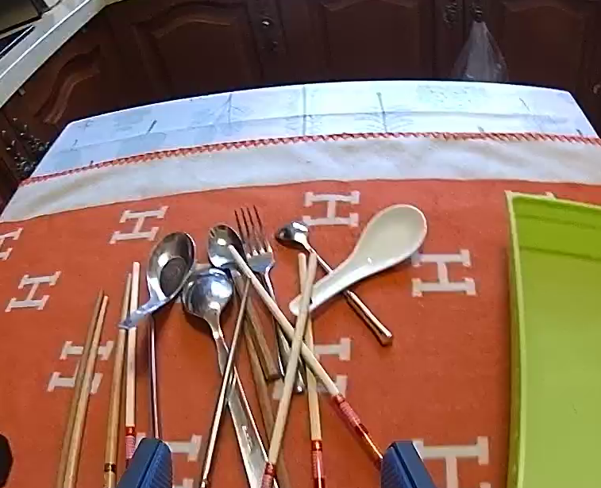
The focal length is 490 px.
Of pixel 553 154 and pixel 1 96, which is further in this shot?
pixel 1 96

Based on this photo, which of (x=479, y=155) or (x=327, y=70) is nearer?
(x=479, y=155)

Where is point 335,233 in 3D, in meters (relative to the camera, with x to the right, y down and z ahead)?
(0.028, -0.009, 0.395)

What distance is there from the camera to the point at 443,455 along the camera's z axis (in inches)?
10.16

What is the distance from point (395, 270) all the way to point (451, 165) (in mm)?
142

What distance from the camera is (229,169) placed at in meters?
0.478

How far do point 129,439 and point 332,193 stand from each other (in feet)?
0.865

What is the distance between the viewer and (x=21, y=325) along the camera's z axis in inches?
14.76

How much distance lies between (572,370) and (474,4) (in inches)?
33.13

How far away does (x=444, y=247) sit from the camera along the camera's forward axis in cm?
37.1

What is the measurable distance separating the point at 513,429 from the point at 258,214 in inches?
10.65

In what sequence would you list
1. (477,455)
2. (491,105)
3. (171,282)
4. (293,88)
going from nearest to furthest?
(477,455) → (171,282) → (491,105) → (293,88)

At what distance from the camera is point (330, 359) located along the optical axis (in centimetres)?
31.4

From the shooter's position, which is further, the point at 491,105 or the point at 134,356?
the point at 491,105

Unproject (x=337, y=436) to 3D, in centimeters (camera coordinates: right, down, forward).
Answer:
(2.3, 11.4, 27.5)

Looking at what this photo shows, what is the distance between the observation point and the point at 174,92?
3.467ft

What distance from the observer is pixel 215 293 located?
0.352 metres

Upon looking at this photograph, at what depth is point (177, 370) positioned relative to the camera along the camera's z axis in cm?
32.4

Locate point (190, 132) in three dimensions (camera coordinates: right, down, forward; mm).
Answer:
(-126, -132, 550)

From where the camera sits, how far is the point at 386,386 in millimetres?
296

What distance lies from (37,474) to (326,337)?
22.6cm

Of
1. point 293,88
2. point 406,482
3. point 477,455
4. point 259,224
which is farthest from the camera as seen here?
point 293,88

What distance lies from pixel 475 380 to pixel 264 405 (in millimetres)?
135
